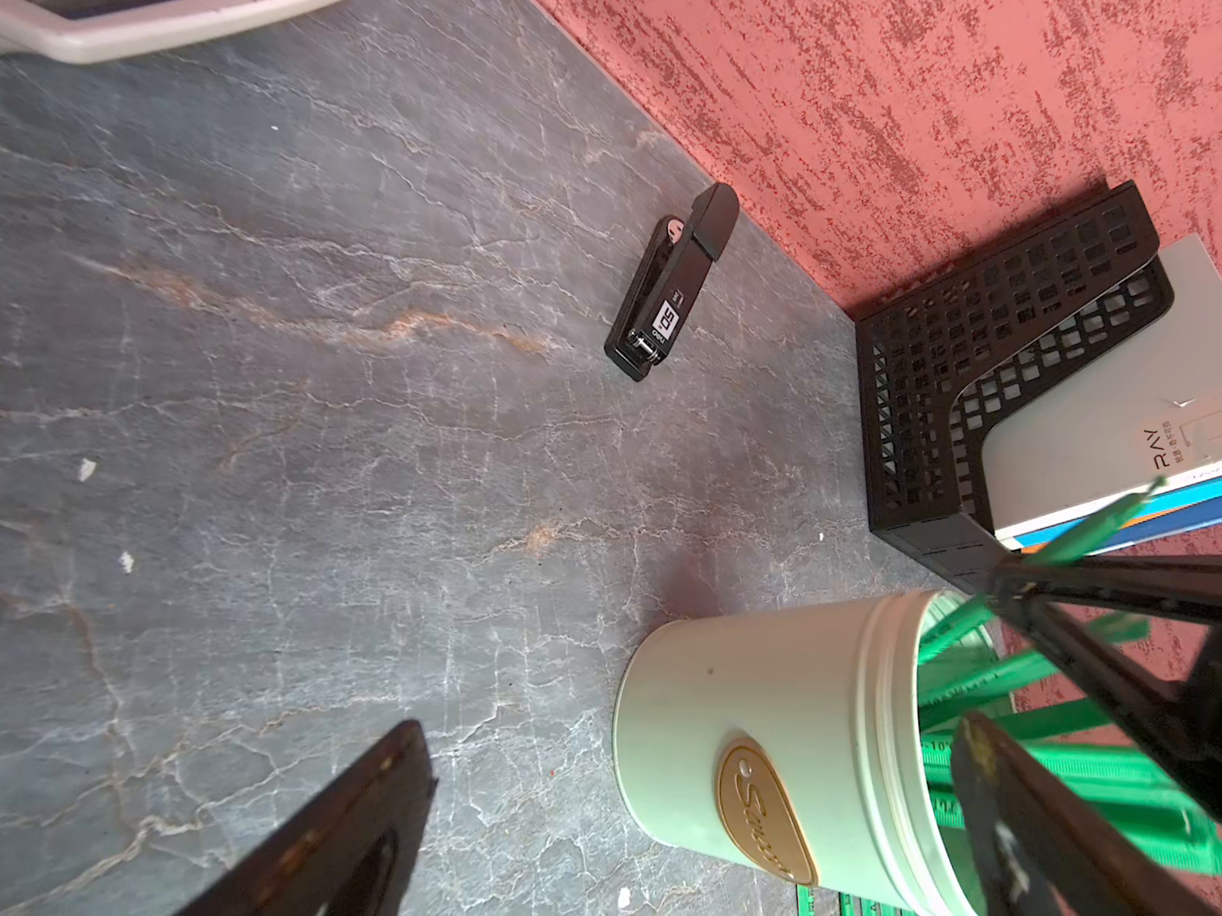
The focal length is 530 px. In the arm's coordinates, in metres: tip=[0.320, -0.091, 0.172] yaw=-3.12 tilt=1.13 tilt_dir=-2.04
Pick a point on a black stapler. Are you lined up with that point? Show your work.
Black stapler: pixel (672, 282)
Going straight down, the gripper lands at: (383, 729)
Gap right in the picture ≈ 0.098 m
Gap up in the picture ≈ 0.235 m
Picture right, in the arm's axes = (cos(yaw), sin(yaw)) = (cos(-3.12), sin(-3.12)) = (-1.000, -0.022)
Picture up, in the arm's axes = (-sin(yaw), cos(yaw)) = (0.022, -1.000)
Move = gap right × picture right + gap up × picture up = 0.098 × (-1.000, -0.022) + 0.235 × (0.022, -1.000) = (-0.093, -0.237) m
Target = tip + move = (0.320, -0.091) + (-0.093, -0.237) = (0.227, -0.328) m
Distance to move = √((-0.093)² + (-0.237)²) = 0.255 m
Lined up (within 0.02 m)? 0.255 ≥ 0.02, so no
